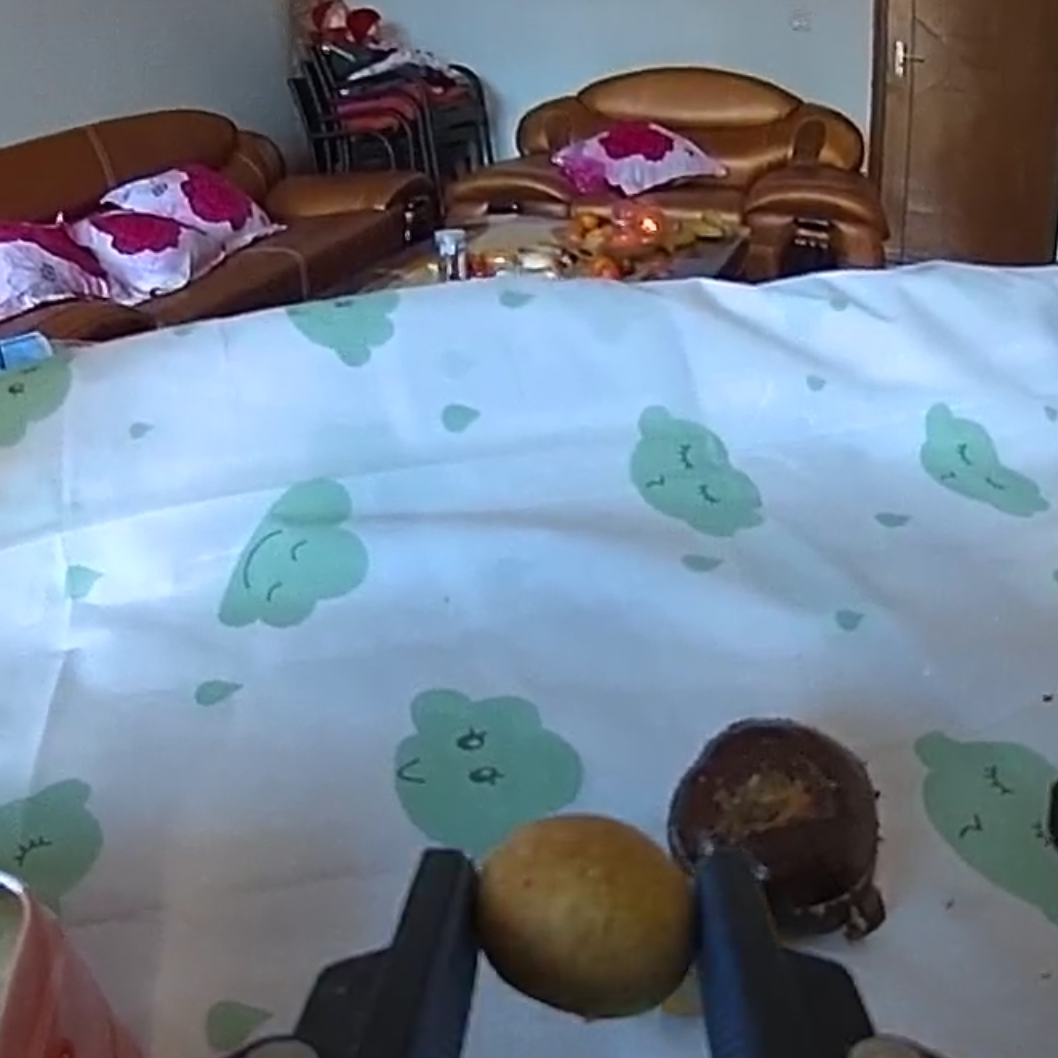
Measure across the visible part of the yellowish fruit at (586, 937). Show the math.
Real span ~ 2.4 cm
Endpoints: (586, 813), (586, 1020)
Apparent span = 1020 - 813 = 207 px
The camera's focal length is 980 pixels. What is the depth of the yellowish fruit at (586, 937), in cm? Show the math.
Distance from the camera = focal length * real span / apparent span = 980 * 2.4 / 207 = 11.4 cm
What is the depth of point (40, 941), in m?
0.13
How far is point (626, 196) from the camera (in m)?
3.01
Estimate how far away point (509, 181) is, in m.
3.14
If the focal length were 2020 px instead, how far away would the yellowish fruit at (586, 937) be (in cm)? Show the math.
Distance from the camera = focal length * real span / apparent span = 2020 * 2.4 / 207 = 23.4 cm
